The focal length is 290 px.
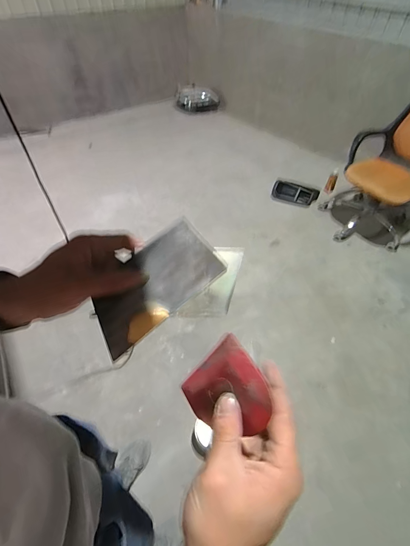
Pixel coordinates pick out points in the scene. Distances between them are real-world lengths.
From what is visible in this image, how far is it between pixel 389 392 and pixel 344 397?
20.2 centimetres

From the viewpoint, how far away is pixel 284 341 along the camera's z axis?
152.4 cm

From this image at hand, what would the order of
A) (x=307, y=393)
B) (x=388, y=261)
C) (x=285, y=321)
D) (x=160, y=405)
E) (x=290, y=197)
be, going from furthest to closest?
(x=290, y=197) → (x=388, y=261) → (x=285, y=321) → (x=307, y=393) → (x=160, y=405)

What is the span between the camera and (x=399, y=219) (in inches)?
80.96

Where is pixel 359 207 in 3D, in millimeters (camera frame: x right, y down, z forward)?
(1141, -488, 2134)

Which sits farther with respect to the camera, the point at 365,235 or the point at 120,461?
the point at 365,235

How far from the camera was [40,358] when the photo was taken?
1.429 meters

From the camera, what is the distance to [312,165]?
7.846ft

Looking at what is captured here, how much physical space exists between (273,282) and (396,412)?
0.844 metres

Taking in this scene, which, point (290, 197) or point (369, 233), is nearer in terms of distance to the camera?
point (369, 233)

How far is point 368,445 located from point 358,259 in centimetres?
110.3

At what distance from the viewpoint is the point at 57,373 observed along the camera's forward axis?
1.420 m

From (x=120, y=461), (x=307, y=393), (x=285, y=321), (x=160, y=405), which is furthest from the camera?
(x=285, y=321)

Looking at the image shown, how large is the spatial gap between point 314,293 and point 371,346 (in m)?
0.379

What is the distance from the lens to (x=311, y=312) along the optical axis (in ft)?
5.176

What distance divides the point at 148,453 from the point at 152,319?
1125mm

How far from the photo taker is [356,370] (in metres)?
1.432

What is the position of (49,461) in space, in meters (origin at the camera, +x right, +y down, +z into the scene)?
(-0.177, 0.215, 0.328)

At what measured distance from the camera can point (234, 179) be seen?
2.568m

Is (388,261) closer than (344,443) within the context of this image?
No

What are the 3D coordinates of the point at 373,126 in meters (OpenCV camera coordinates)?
(1.335, -1.160, 2.283)

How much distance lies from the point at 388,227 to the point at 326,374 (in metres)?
1.130

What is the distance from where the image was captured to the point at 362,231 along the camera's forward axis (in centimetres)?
204.0
